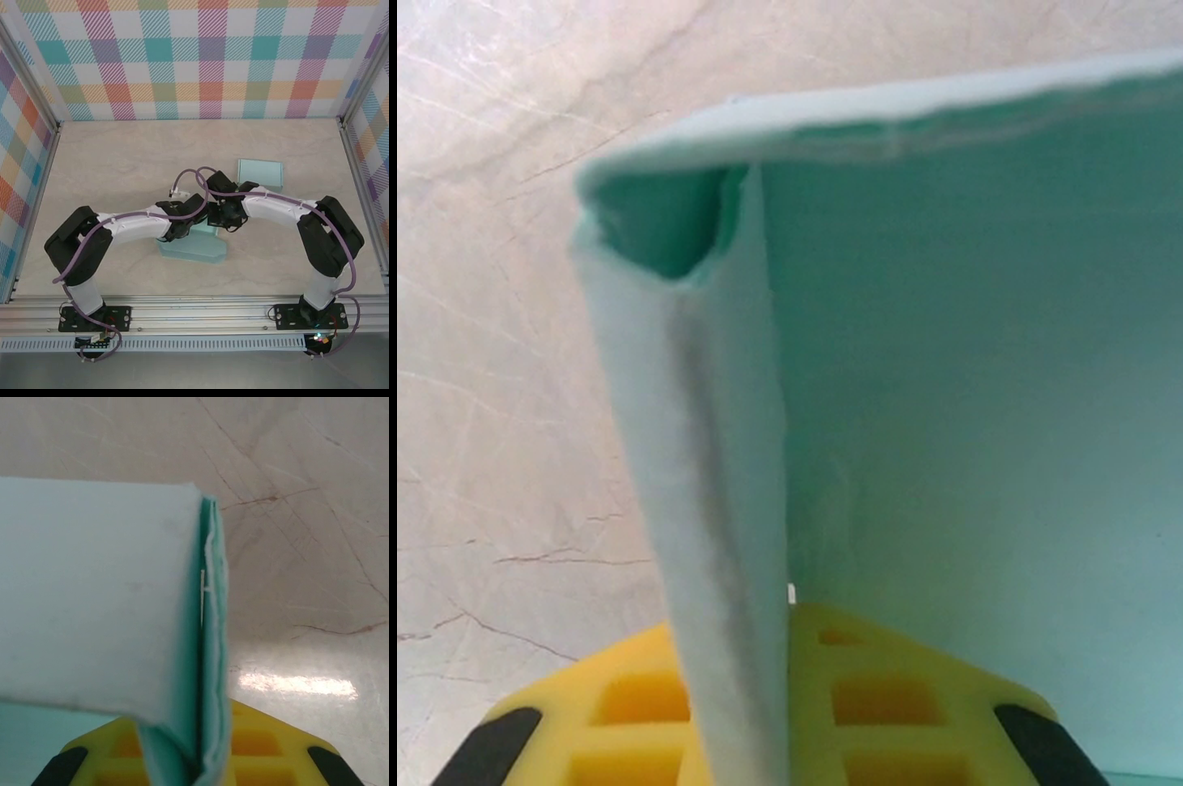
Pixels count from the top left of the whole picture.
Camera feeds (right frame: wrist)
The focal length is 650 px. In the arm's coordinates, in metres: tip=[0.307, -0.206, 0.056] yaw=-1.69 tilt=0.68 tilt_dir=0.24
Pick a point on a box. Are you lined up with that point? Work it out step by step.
Box: at (1031, 409)
Spot straight below the gripper: (818, 602)
Gap right in the image ≈ 0.042 m
Gap up in the image ≈ 0.036 m
Image right, in the arm's axes = (cos(yaw), sin(yaw)) = (cos(-1.69), sin(-1.69)) = (-0.119, -0.993)
Image up, in the arm's axes = (-sin(yaw), cos(yaw)) = (0.993, -0.119)
Move = gap right * image right + gap up * image up = 0.042 * (-0.119, -0.993) + 0.036 * (0.993, -0.119) = (0.031, -0.046) m
Goal = tip + move = (0.307, -0.206) + (0.031, -0.046) = (0.338, -0.252) m
Distance to move = sqrt(0.031^2 + (-0.046)^2) = 0.055 m
Lined up (within 0.02 m)? 0.055 >= 0.02, so no
